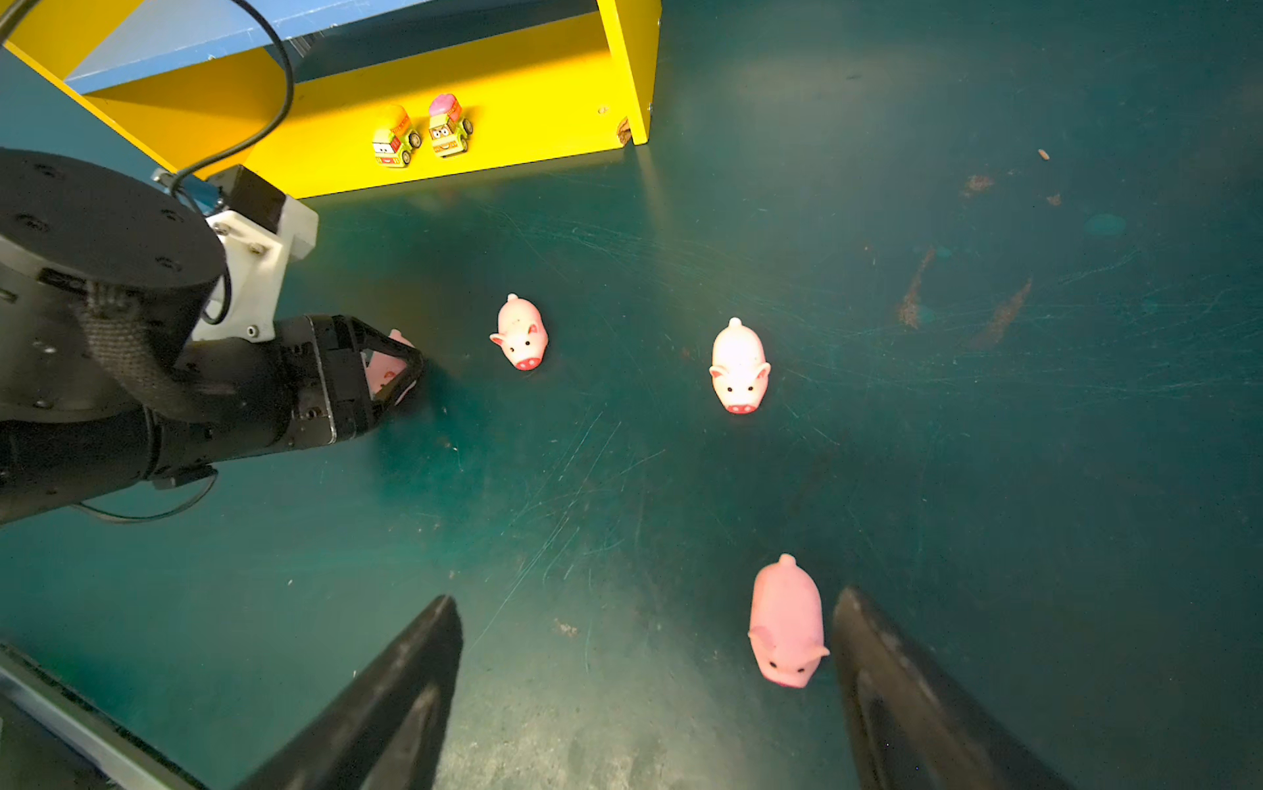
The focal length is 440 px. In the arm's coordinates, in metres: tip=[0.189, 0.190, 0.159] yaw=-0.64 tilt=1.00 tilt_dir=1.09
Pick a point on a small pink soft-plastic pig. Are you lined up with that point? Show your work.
Small pink soft-plastic pig: pixel (787, 623)
Going straight down, the gripper lands at: (708, 634)
Error right in the image ≈ 0.038 m
Error up in the image ≈ 0.003 m
Image right, in the arm's axes = (cos(yaw), sin(yaw)) = (cos(-0.64), sin(-0.64)) = (0.802, -0.597)
Image up, in the arm's axes = (-sin(yaw), cos(yaw)) = (0.597, 0.802)
Move = error right × image right + error up × image up = 0.038 × (0.802, -0.597) + 0.003 × (0.597, 0.802) = (0.032, -0.020) m
Goal = tip + move = (0.189, 0.190) + (0.032, -0.020) = (0.221, 0.170) m
Length of the move = √(0.032² + (-0.020)²) = 0.038 m
Lined up (within 0.02 m)? 0.038 ≥ 0.02, so no
